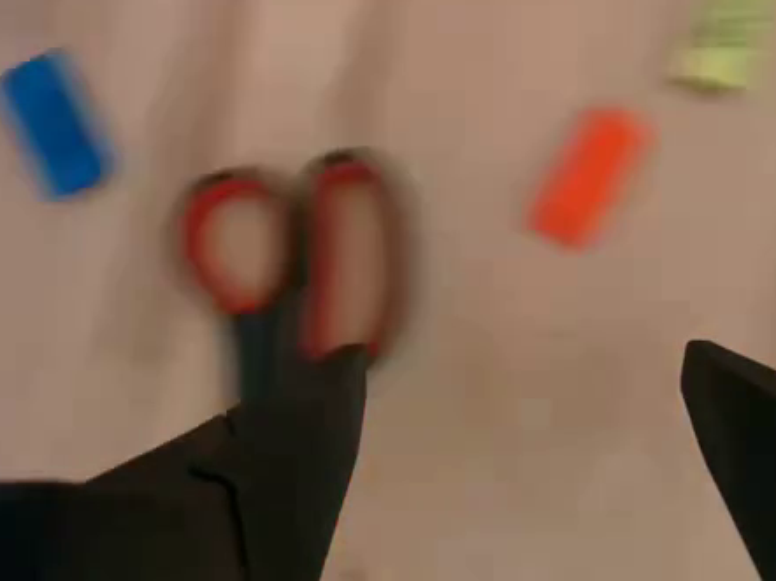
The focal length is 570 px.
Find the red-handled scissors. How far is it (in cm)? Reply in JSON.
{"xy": [299, 274], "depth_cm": 18.6}
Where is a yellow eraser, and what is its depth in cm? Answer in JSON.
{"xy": [729, 20], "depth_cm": 19.1}
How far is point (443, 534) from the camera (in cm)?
18.1
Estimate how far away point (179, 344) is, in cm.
18.7
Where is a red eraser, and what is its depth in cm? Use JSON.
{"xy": [589, 174], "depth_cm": 18.7}
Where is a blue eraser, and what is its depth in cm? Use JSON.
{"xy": [55, 120], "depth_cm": 18.8}
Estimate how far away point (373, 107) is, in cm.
19.1
